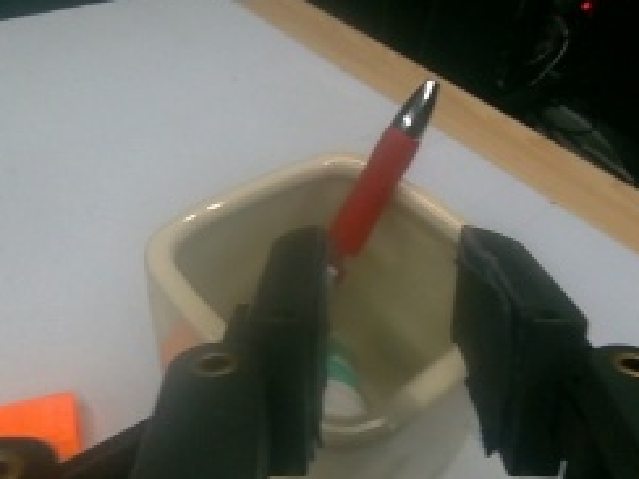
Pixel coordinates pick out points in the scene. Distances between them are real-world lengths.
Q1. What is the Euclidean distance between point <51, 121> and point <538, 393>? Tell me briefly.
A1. That's roughly 36.0 cm.

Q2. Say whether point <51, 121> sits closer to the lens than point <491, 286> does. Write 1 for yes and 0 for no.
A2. 0

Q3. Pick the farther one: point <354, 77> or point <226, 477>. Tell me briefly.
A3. Probably point <354, 77>.

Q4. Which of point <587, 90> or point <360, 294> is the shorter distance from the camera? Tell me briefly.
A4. Going with point <360, 294>.

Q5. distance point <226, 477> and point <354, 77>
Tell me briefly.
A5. It comes to 42.3 cm.

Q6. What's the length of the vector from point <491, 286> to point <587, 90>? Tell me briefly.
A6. They're about 193.1 cm apart.

